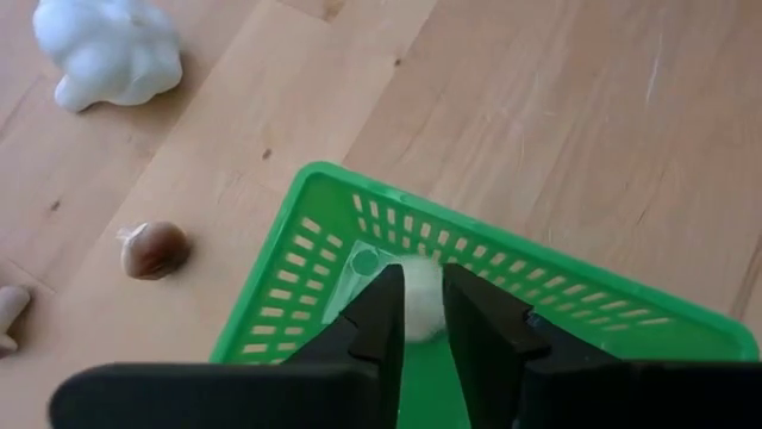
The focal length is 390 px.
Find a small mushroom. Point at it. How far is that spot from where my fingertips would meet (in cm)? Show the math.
Where the fingertips would meet: at (419, 286), depth: about 11.0 cm
Small mushroom: at (155, 243), depth: about 17.5 cm
Ahead = object depth - fingertip depth = 17.5 - 11.0 = 6.5 cm
Right of the fingertips: about -11.4 cm
Down from the fingertips: about -0.8 cm
Straight-line distance = sqrt(ahead^2 + right^2 + down^2) = sqrt(6.5^2 + (-11.4)^2 + (-0.8)^2) = 13.1 cm
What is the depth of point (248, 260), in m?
0.190
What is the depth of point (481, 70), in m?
0.203
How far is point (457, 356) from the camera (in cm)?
8.9
